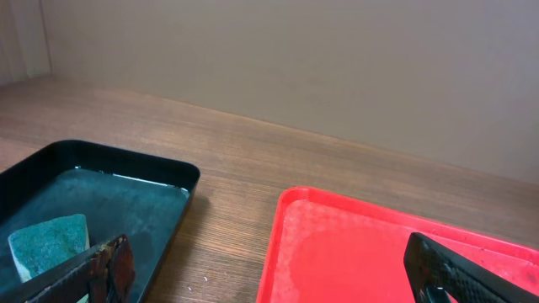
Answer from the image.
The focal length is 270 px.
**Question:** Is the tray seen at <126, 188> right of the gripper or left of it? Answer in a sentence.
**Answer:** For alignment with the tray seen at <126, 188>, the direction of travel is left.

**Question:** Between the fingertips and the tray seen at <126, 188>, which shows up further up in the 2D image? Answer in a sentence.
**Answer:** The tray seen at <126, 188> is further up in the 2D image.

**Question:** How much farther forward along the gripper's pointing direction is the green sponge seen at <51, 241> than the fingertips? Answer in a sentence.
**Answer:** The approach-axis offset between the TCP and the green sponge seen at <51, 241> is 10.0 cm.

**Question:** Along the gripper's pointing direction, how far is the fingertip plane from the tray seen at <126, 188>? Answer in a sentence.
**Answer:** The approach-axis offset between the TCP and the tray seen at <126, 188> is 21.6 cm.

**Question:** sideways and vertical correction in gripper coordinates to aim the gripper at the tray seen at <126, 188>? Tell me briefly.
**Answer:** Shift 18.0 cm to the left and 11.8 cm down.

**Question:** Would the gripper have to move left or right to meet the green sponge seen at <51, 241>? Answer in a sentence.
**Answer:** To line up with the green sponge seen at <51, 241>, the gripper must shift left.

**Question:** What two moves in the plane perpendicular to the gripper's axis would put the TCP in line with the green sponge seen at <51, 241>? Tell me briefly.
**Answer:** You'd move 18.3 cm to the left and 9.5 cm down.

